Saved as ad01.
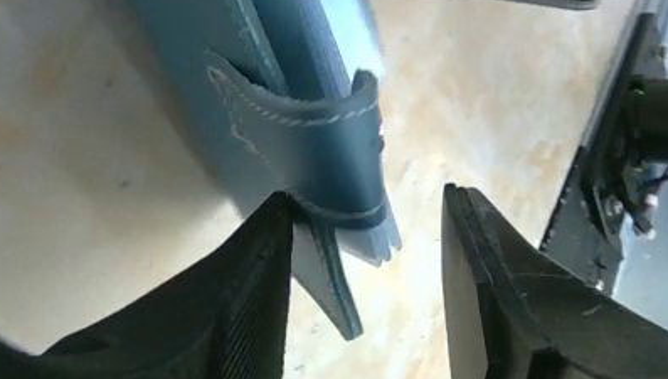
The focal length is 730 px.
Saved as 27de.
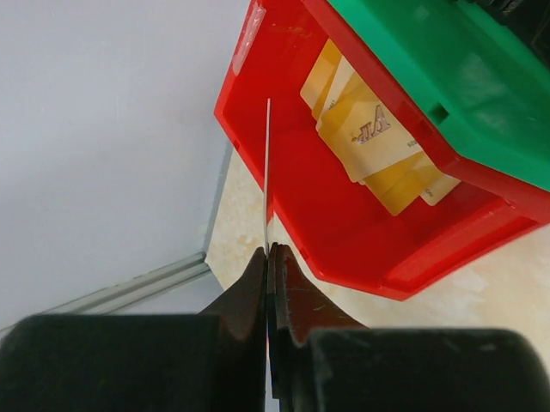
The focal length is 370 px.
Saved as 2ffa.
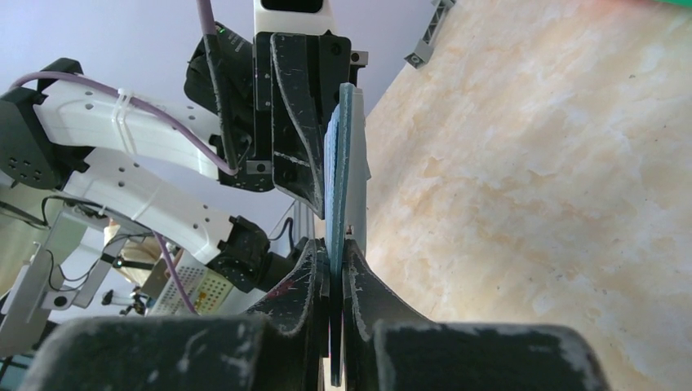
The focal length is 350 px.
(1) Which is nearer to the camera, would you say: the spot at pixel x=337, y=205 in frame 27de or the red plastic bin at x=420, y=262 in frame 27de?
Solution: red plastic bin at x=420, y=262 in frame 27de
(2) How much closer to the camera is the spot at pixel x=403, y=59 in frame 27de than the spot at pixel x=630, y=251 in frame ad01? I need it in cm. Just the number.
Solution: 40.8
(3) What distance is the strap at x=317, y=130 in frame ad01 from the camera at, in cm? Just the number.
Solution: 13.7
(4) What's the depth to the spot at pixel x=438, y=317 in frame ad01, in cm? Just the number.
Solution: 32.7
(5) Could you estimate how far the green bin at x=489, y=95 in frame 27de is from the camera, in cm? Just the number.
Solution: 14.4
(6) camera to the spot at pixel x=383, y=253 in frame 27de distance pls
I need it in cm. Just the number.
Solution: 24.2
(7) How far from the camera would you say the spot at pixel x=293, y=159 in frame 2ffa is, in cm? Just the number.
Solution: 23.7
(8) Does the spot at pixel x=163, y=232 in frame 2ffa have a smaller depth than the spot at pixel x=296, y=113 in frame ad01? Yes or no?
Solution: No
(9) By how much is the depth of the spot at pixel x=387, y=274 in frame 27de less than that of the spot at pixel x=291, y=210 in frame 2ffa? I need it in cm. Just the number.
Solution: 61.0
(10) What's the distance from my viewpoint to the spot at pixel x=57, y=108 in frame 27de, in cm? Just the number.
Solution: 29.1
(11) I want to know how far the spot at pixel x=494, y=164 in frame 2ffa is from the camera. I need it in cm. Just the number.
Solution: 32.9
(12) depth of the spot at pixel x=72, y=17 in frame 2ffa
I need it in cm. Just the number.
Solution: 62.4
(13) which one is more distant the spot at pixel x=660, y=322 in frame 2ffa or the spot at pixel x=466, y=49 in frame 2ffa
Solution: spot at pixel x=466, y=49 in frame 2ffa
